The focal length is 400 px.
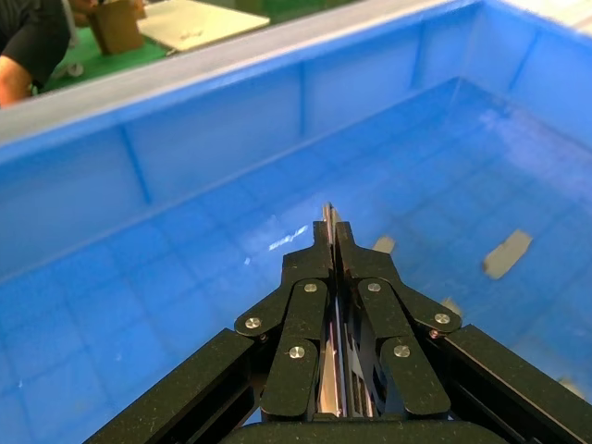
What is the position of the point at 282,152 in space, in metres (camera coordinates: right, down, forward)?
(-0.010, -0.053, 0.305)

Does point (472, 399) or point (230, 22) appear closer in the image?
point (472, 399)

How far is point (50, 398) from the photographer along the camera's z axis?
7.44 inches

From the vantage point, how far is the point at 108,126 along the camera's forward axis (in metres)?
0.21

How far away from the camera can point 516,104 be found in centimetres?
34.7

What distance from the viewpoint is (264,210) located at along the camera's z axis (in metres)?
0.27

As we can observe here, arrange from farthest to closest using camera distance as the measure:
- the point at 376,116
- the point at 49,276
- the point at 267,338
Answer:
the point at 376,116, the point at 49,276, the point at 267,338

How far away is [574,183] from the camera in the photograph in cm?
28.8

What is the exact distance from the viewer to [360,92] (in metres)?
0.32

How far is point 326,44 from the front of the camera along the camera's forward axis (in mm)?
270

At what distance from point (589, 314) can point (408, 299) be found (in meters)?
0.17

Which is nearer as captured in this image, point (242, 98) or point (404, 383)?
point (404, 383)

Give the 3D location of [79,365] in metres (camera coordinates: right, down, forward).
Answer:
(-0.107, 0.071, 0.199)

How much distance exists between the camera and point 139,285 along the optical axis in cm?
23.0

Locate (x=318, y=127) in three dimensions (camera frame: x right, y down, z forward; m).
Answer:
(0.018, -0.073, 0.312)

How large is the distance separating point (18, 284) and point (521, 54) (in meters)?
0.40

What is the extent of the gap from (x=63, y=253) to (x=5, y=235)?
0.03m

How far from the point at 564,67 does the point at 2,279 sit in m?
0.41

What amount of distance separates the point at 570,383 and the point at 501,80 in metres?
0.26

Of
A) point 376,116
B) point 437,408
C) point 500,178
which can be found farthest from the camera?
point 376,116

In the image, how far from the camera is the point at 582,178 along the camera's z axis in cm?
29.1

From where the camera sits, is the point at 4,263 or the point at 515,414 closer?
the point at 515,414

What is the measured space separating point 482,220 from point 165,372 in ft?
0.70
